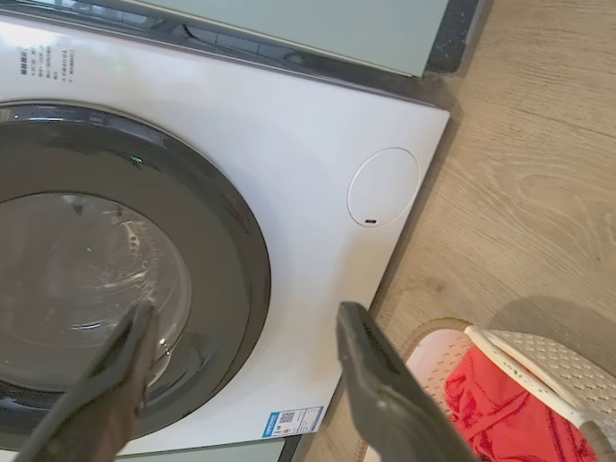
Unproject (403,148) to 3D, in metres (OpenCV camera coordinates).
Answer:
(0.124, -0.111, 0.619)

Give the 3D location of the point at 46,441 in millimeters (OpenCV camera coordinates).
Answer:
(-42, 34, 65)

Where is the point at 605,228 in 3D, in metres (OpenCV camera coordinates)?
(0.292, -0.002, 0.477)

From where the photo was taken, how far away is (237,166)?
1.717ft

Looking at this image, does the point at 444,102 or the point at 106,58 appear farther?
the point at 444,102

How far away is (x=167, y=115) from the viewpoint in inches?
18.28

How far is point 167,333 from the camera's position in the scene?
589 mm

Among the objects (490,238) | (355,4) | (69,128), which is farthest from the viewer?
(490,238)

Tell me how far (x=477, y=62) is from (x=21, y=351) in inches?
28.53

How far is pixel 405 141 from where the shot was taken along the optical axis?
615 mm

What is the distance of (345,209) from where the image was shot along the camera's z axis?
62.0 cm

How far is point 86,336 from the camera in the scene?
56.0cm

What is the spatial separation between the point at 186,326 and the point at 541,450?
41.6cm

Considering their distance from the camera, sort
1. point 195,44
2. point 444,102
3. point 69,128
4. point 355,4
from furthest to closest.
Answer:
1. point 444,102
2. point 355,4
3. point 195,44
4. point 69,128

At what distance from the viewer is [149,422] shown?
2.004 feet

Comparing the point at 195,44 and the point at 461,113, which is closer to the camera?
the point at 195,44

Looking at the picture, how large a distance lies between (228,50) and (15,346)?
45.7 centimetres

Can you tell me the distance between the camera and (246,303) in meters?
0.57

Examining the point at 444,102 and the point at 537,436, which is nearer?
the point at 537,436

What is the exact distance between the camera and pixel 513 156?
57.8 centimetres

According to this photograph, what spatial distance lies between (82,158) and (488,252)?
1.622 feet

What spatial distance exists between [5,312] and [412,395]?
1.893 ft

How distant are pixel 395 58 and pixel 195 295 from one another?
15.37 inches
